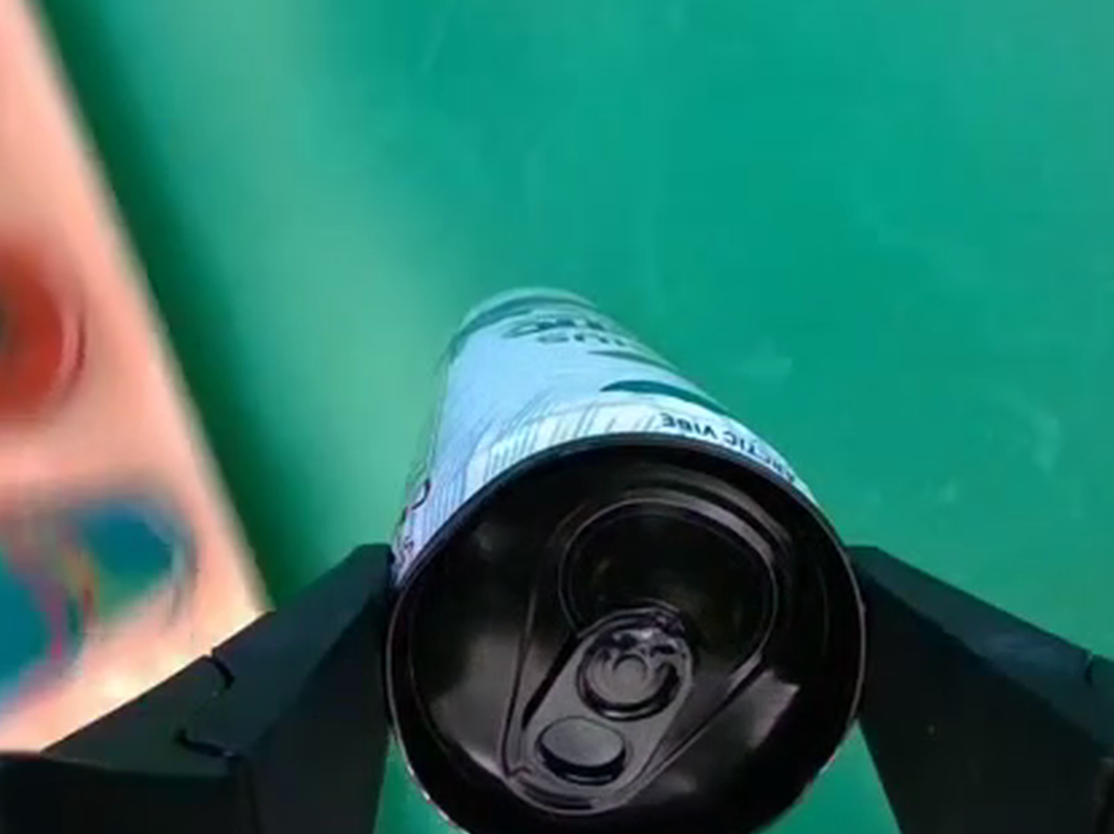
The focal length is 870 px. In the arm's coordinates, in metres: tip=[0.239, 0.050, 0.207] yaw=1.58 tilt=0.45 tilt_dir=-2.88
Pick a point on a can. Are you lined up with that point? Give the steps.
Can: pixel (626, 642)
Where the gripper would land: (623, 589)
Offset right in the picture ≈ 0.000 m
Offset up in the picture ≈ -0.005 m
Picture right, in the arm's axes = (cos(yaw), sin(yaw)) = (cos(1.58), sin(1.58)) = (-0.009, 1.000)
Picture up, in the arm's axes = (-sin(yaw), cos(yaw)) = (-1.000, -0.009)
Move = offset right * picture right + offset up * picture up = 0.000 * (-0.009, 1.000) + (-0.005) * (-1.000, -0.009) = (0.005, 0.000) m
New position = tip + move = (0.239, 0.050) + (0.005, 0.000) = (0.244, 0.050) m
Length of the move = sqrt(0.005^2 + 0.000^2) = 0.005 m
Lined up (within 0.02 m)? 0.005 < 0.02, so yes
